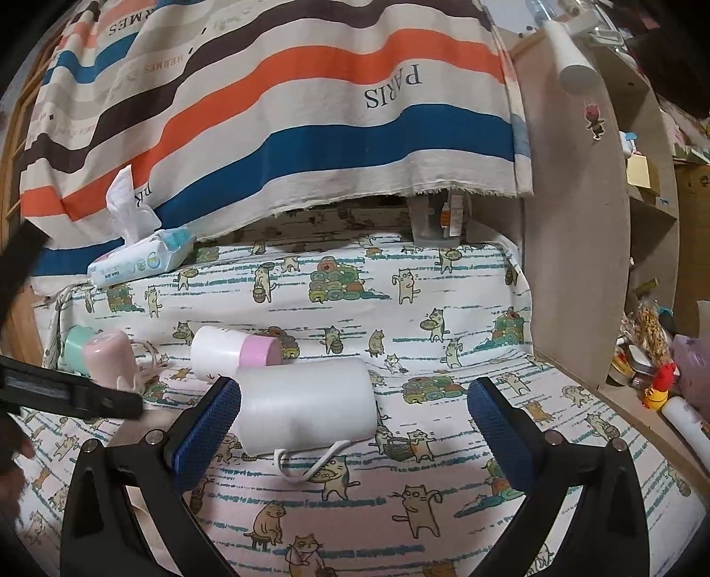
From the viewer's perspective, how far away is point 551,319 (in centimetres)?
32.8

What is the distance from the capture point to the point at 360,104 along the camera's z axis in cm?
33.7

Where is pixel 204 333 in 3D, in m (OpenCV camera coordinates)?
(-0.194, 0.044, 0.312)

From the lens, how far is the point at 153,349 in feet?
1.20

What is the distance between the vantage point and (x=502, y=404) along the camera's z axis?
3.30 inches

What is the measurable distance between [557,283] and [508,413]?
0.34 metres

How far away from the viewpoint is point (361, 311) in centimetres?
38.8

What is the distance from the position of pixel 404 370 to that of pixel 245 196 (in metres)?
0.36

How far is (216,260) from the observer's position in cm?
43.3

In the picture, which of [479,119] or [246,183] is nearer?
[479,119]

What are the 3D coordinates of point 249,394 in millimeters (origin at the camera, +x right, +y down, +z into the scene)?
(-82, 73, 191)

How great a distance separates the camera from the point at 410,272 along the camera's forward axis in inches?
14.89

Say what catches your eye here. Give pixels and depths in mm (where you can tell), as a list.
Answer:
- striped fabric (284, 116): 291 mm
- mint cup (73, 344)
- pink cup (111, 362)
- white mug (306, 406): 193 mm
- white-and-pink cup (235, 351): 301 mm

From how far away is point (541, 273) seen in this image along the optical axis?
0.34 m

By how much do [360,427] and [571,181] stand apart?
1.251 feet

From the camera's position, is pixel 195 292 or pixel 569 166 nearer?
pixel 569 166

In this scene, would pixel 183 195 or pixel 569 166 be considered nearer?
pixel 569 166

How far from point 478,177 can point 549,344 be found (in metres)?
0.26
